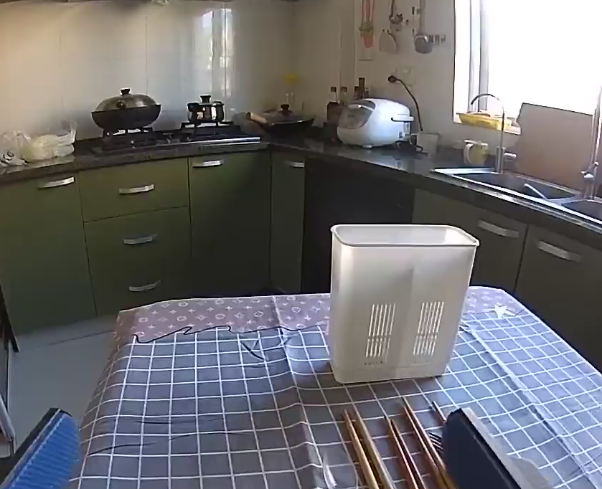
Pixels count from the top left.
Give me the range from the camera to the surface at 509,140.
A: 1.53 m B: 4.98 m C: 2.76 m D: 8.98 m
A
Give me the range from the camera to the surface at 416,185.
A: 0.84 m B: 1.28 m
B
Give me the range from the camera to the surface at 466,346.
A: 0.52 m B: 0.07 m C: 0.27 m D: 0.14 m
A
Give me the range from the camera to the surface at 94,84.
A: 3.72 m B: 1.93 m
B
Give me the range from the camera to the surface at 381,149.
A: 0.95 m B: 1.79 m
B
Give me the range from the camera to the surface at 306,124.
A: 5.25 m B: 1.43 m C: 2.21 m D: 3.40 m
C
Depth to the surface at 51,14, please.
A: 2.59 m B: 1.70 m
B
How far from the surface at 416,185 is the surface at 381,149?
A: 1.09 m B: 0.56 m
B
